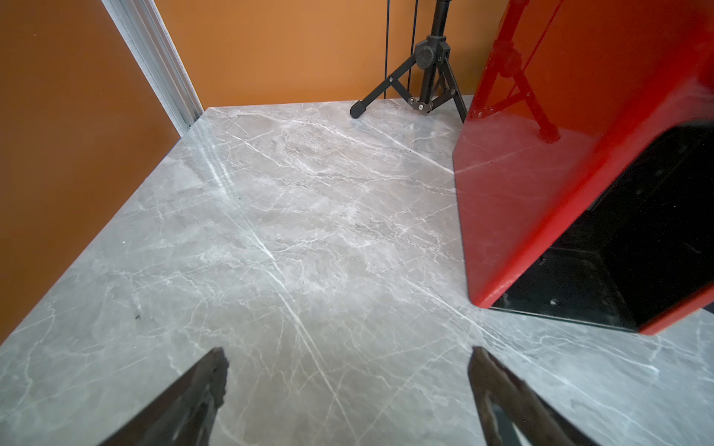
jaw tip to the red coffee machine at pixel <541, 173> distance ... 12cm
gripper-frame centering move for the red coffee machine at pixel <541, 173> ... right by 9cm, then up by 5cm
